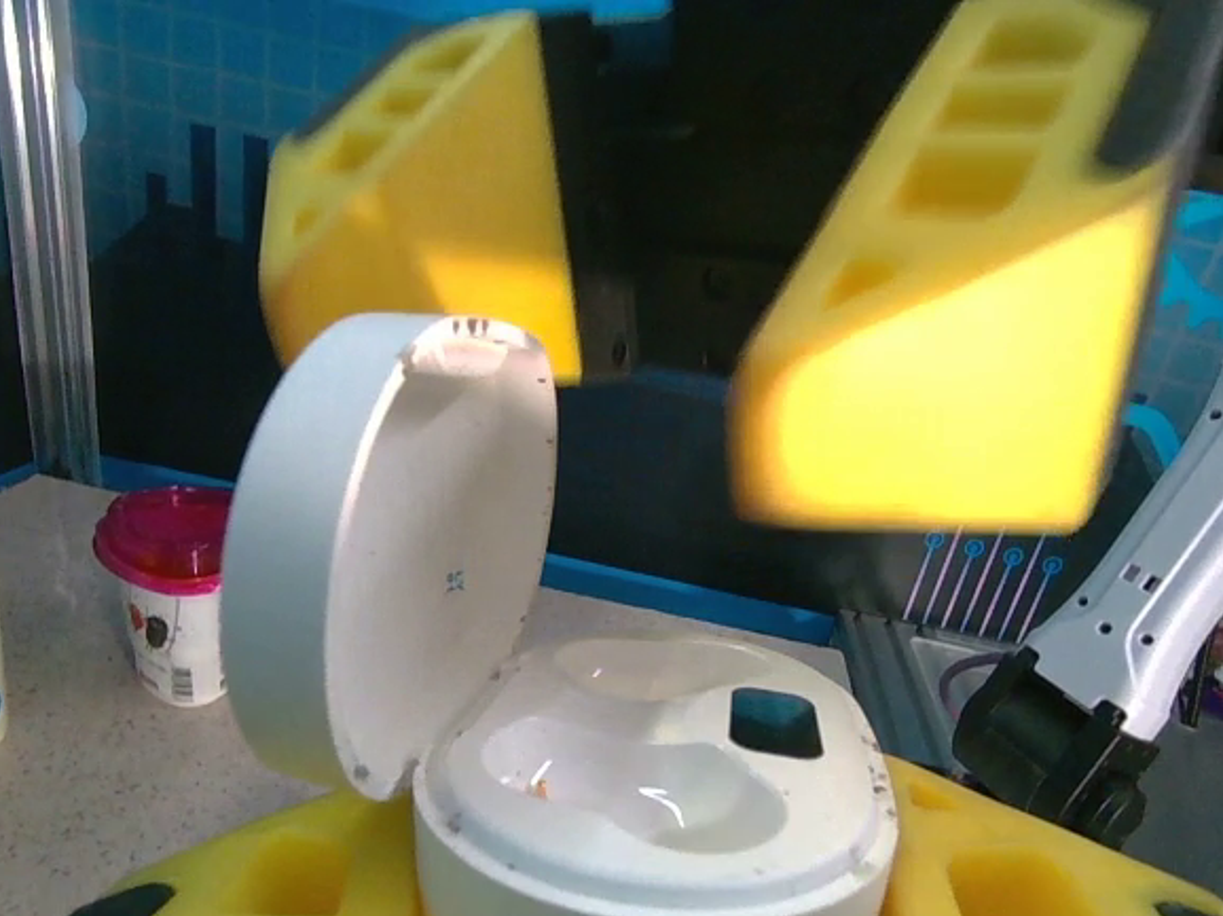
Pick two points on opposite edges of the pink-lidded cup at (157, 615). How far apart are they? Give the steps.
Actual span: about 12.1 cm
Opposite edges: (155, 694), (161, 489)
Span in the image = sqrt((161 - 155)^2 + (694 - 489)^2) = 205 px
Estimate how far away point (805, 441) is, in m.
0.066
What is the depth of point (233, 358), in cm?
72.2
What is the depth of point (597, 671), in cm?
8.0
